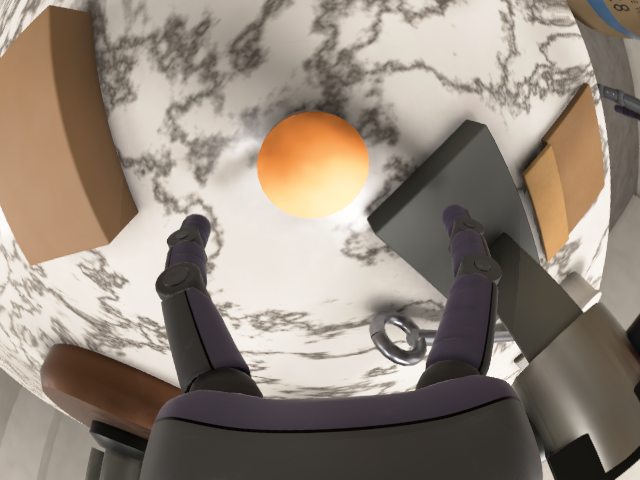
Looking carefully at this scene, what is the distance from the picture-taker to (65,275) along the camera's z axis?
7.74 inches

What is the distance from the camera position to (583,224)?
0.25 m

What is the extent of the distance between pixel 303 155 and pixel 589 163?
35.9 cm

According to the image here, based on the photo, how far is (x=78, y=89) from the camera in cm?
9.2

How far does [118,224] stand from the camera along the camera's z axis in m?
0.15

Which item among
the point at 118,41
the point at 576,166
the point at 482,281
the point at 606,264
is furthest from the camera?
the point at 606,264

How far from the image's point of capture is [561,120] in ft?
0.51

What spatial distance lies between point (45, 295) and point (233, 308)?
0.32 m

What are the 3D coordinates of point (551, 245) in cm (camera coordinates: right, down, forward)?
(30.5, 0.7, 23.7)

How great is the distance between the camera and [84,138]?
10.7 centimetres

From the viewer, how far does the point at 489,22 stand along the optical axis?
11.7cm

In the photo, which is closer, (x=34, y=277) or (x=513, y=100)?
(x=513, y=100)

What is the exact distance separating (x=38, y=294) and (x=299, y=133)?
0.44 m

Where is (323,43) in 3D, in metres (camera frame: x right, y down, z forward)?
(0.002, -0.127, 0.130)

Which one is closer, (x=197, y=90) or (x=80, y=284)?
(x=197, y=90)

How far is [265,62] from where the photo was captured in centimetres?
13.3

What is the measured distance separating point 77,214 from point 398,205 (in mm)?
231

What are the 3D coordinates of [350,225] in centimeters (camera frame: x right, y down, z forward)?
(2.5, -1.2, 20.6)

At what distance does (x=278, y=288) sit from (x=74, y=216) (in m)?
0.19

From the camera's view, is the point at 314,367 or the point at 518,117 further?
the point at 314,367

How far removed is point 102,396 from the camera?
235 millimetres

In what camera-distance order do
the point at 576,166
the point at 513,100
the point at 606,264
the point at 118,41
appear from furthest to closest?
the point at 606,264, the point at 576,166, the point at 513,100, the point at 118,41

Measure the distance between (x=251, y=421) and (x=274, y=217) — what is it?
6.61 inches
